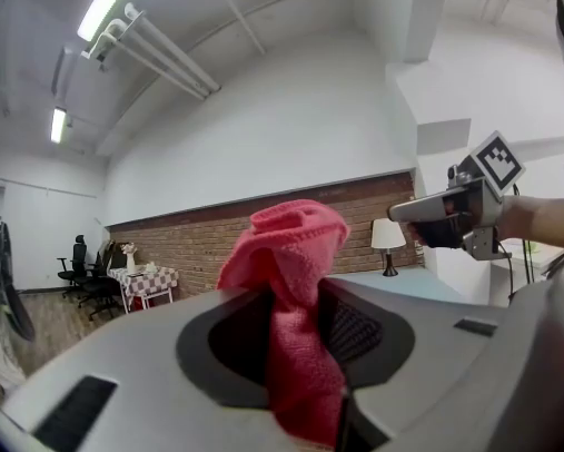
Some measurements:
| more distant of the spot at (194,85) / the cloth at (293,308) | the spot at (194,85) |
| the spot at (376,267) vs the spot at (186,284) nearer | the spot at (376,267) |
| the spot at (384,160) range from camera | 94.2 cm |
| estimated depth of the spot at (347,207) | 116.8 cm |
